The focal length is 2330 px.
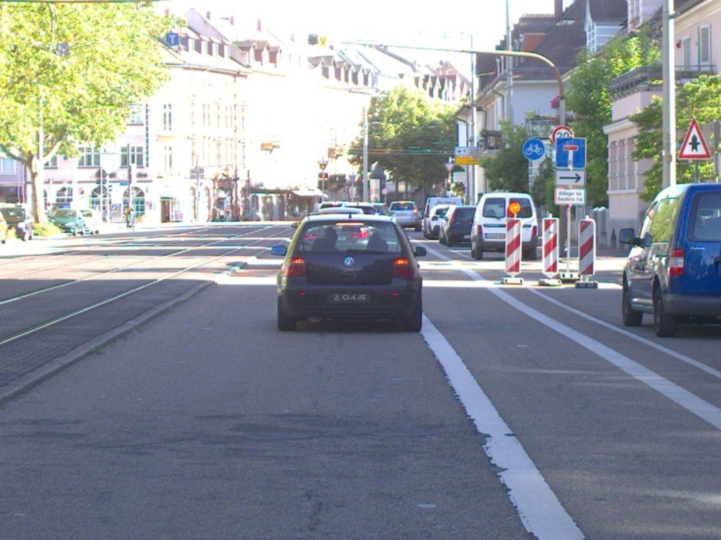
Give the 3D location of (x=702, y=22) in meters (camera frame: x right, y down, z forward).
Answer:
(10.27, -7.39, 69.80)

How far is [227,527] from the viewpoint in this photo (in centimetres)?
1099

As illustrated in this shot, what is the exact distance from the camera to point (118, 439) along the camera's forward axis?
15.0 metres

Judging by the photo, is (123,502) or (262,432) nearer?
(123,502)

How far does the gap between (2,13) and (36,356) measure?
45.6m

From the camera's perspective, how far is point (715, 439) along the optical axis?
1553cm

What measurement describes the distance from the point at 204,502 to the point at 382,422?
456cm

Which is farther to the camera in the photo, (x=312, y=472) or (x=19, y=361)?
(x=19, y=361)

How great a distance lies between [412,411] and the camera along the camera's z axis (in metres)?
17.2

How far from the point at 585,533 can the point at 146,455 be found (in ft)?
13.0

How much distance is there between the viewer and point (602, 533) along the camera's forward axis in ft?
36.2

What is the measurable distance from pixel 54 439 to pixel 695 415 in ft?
16.2

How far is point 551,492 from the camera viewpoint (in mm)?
12576

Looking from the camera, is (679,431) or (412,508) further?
(679,431)

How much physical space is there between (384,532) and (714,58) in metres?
59.2

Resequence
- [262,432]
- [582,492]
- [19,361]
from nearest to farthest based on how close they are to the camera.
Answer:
1. [582,492]
2. [262,432]
3. [19,361]

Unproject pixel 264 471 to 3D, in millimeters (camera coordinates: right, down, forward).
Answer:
(-543, 1138, 13265)

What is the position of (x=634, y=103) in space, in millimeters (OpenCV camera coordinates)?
(8316, -5013, 70542)

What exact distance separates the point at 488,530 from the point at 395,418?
17.8 feet

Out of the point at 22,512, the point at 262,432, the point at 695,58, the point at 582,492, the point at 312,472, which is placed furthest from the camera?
the point at 695,58

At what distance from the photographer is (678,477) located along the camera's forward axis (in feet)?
43.6

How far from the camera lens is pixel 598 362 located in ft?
74.8

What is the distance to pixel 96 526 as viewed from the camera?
10966mm
